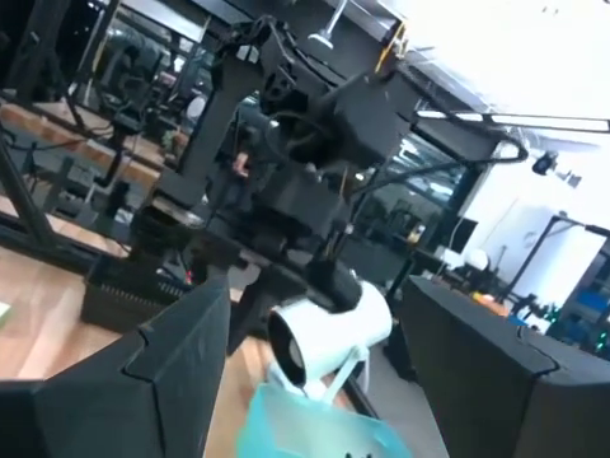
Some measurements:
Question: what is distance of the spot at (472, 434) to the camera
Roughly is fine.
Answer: 3 inches

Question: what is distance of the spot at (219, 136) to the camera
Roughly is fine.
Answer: 23 inches

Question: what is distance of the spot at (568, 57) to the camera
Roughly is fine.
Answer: 123 inches

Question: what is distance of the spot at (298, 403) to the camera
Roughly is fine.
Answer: 18 inches

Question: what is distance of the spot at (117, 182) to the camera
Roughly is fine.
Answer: 58 inches

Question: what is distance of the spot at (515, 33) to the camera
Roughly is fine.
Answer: 129 inches

